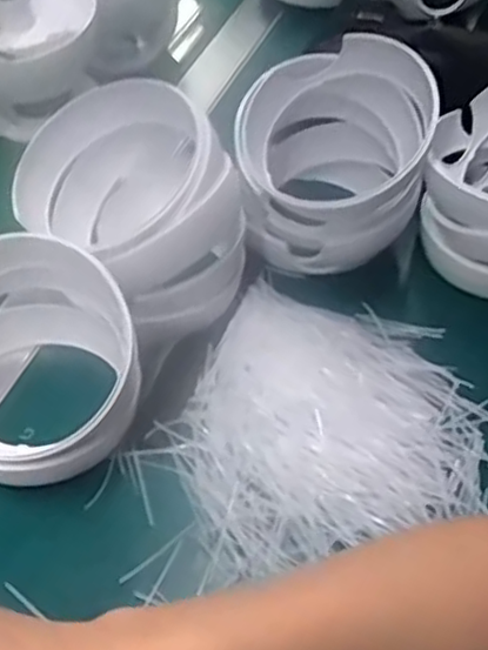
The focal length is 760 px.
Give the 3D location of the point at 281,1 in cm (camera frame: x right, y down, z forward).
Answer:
(3.5, -30.0, 77.0)

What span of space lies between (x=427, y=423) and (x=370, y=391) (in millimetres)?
38

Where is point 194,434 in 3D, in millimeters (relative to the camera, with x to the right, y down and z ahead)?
(-28, 63, 427)

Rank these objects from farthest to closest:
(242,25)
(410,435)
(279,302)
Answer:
(242,25)
(279,302)
(410,435)

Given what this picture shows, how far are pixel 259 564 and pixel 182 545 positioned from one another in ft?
0.134

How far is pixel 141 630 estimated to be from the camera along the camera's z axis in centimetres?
23.2

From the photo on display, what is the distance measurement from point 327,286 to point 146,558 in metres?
0.233

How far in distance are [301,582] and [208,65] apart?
0.693 m

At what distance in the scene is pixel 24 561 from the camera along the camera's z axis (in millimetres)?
372

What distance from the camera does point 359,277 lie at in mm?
528

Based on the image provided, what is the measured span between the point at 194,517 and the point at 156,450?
0.047 metres

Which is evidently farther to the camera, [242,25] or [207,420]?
[242,25]

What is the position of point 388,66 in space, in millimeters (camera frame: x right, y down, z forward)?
(90, -157, 501)

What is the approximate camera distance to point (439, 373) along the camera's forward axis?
470mm

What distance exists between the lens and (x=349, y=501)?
398 mm

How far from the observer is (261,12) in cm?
79.3

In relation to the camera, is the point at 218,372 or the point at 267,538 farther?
the point at 218,372

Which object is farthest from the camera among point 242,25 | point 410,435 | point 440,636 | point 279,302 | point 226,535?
point 242,25

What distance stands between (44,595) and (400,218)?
0.319 m

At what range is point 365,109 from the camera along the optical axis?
544 millimetres

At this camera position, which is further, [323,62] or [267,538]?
[323,62]

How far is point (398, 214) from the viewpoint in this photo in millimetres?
501

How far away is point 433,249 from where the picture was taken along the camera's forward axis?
0.530 m
